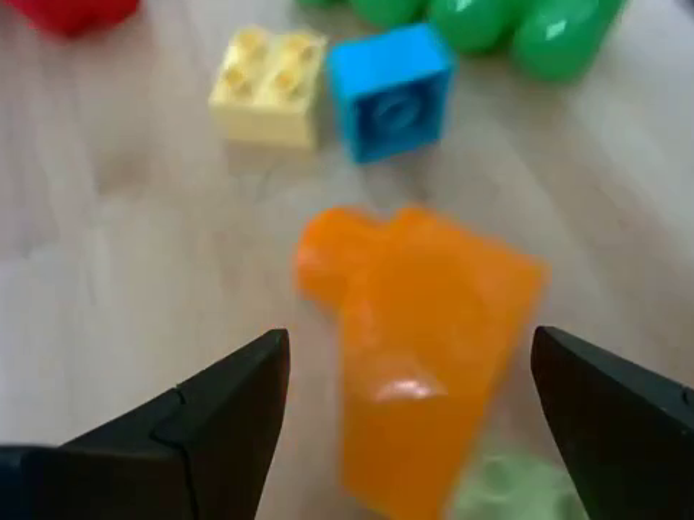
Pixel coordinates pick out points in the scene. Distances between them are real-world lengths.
1. Measure how far the point at x=326, y=59 and the point at x=328, y=477 are from each other.
12.7 cm
2. Kindly provide the distance between the point at x=64, y=348 and the point at x=496, y=278.
12.2 cm
3. Estimate the camera's range to the point at x=496, y=278.
10.4 cm
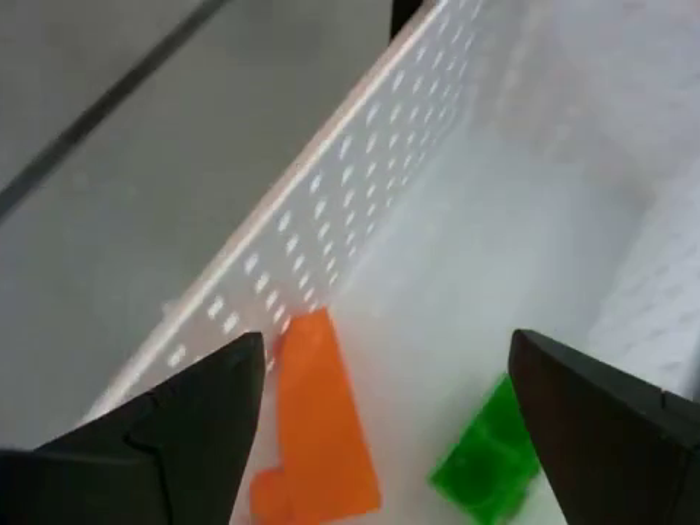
4. Measure how far the point at x=582, y=362 and the point at x=280, y=96 are from each other.
40.4 cm
5. Kindly provide the distance between the point at x=382, y=75 and the point at x=25, y=343.
33.8 cm
6. Estimate the camera's range to the point at x=382, y=75.
19.2 cm
